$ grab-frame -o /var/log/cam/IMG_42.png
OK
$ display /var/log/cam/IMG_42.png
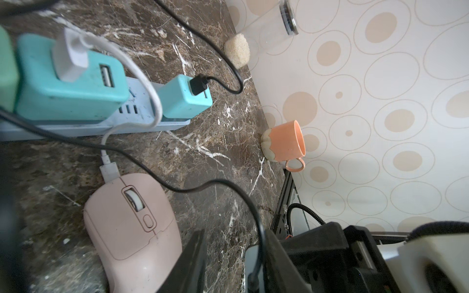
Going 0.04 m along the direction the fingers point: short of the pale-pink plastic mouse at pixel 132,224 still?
no
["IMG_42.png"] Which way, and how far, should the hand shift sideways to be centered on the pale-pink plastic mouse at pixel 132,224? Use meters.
left: 0.075 m
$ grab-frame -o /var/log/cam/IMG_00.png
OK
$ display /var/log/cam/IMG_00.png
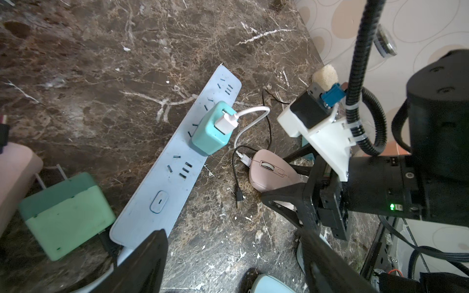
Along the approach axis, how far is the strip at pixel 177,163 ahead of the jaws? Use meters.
0.081 m
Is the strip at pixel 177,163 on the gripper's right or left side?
left
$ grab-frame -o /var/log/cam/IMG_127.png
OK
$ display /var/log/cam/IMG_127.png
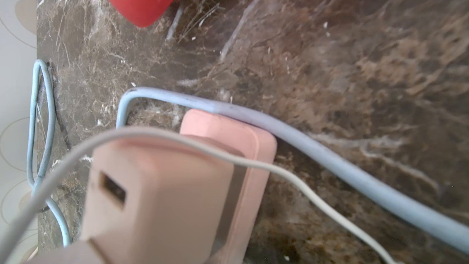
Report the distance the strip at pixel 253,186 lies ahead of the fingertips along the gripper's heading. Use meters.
0.010 m
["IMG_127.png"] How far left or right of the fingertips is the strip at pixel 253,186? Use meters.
right: 0.011 m
